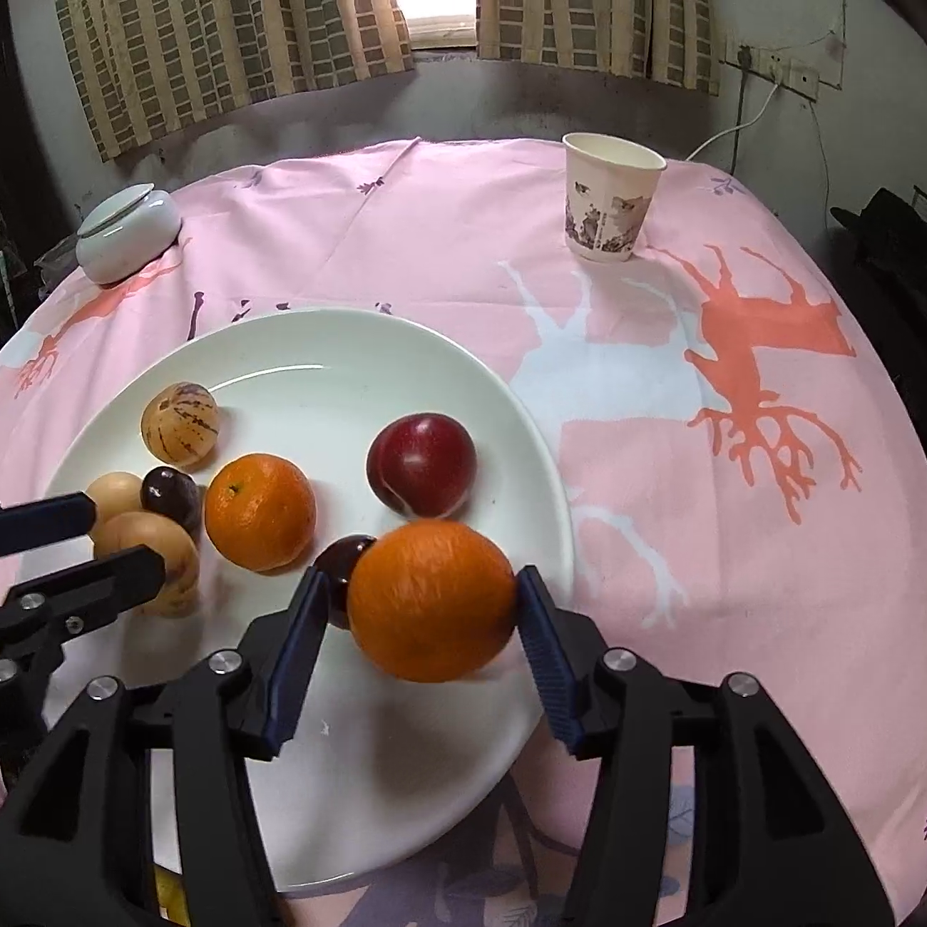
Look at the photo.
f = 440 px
(1) I'd like to know the width of the smooth orange fruit at (431, 597). Give it in cm. Roughly is fine.
Solution: A gripper closing on the smooth orange fruit at (431, 597) needs an opening of about 4 cm.
(2) Using depth, how far is the smooth orange fruit at (431, 597) from the paper cup at (613, 175) in cm? Roughly is fine.
Solution: In the real scene, the smooth orange fruit at (431, 597) and the paper cup at (613, 175) are separated by 26 cm, point to point.
(3) Tell me the distance from the viewpoint to the white plate. Give it in cm. Roughly is fine.
Solution: Along the camera's viewing axis, the white plate is 12 cm out.
